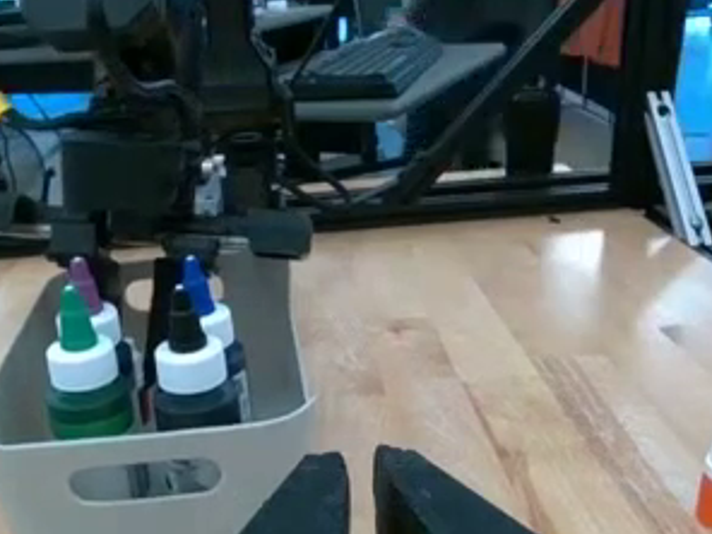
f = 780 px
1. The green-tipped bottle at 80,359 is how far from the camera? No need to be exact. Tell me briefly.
Close to 28 cm.
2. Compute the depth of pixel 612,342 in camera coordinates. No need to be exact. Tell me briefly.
About 51 cm from the camera.
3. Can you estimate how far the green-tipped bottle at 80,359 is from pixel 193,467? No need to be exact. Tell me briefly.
Roughly 6 cm.
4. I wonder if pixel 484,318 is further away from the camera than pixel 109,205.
yes
